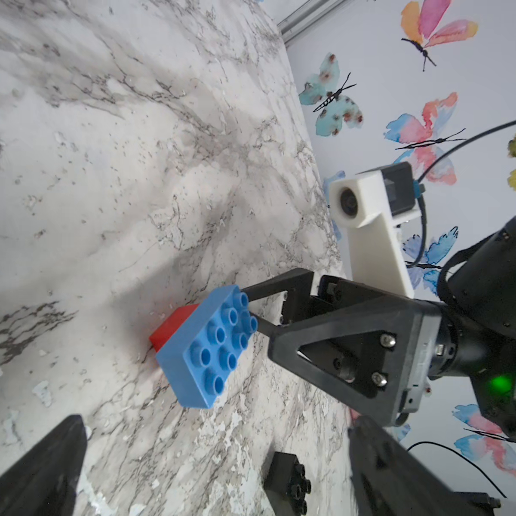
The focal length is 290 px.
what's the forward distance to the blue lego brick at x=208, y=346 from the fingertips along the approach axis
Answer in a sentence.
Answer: Only counting the approach direction, the blue lego brick at x=208, y=346 is forward of the fingertip plane by 5.1 centimeters.
